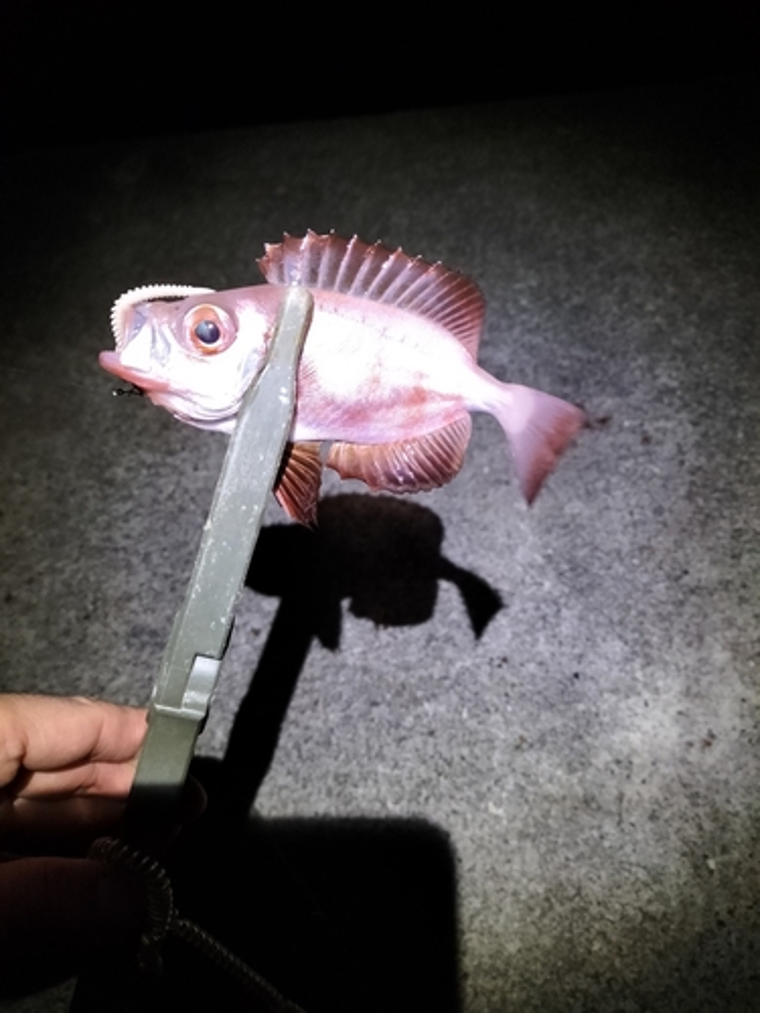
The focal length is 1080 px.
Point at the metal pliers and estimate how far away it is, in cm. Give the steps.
Position in the image: (217, 576)
Edge pixels: (136, 843), (302, 288)
Span in pixels = √((302 - 136)² + (843 - 288)²) = 579 px
Physical span ≈ 19.0 cm
Distance = focal length × physical span / span in pixels = 1080 × 19.0 / 579 = 35.4 cm
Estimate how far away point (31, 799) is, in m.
0.48
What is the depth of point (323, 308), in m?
0.35
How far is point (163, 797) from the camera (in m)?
0.38
